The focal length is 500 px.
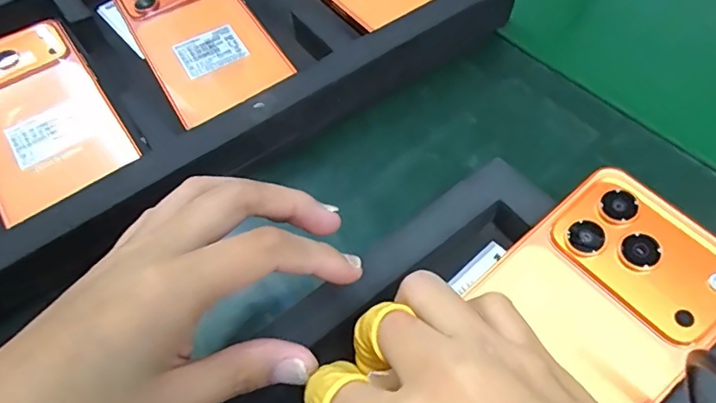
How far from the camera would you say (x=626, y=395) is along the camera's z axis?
0.186 metres

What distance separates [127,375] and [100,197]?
0.137 meters

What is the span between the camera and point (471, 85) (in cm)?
32.0

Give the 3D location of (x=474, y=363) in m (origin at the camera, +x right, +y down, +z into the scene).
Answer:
(0.032, 0.045, 0.137)

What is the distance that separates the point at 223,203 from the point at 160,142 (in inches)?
4.47

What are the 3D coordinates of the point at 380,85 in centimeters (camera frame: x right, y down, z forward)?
(1.4, -7.2, 30.6)

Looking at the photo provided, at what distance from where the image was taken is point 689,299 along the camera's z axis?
194mm

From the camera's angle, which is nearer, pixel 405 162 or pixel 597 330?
pixel 597 330

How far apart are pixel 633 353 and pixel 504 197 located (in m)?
0.084

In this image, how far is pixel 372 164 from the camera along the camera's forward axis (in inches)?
11.28

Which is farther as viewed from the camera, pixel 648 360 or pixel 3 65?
pixel 3 65

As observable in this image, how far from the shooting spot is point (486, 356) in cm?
14.0

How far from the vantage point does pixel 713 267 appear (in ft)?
0.641

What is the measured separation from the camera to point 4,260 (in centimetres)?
22.9

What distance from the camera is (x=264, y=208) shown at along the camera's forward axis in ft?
0.594

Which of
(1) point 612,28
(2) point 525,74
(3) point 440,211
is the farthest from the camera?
(1) point 612,28

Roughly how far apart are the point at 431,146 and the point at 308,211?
4.77 inches

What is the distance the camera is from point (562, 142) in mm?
286

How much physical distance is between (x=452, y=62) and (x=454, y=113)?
4.4cm

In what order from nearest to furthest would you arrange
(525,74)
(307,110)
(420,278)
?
(420,278), (307,110), (525,74)

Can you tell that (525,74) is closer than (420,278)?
No

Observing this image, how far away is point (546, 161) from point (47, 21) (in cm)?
33.7

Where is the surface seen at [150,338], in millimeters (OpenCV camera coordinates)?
(-59, 39, 143)
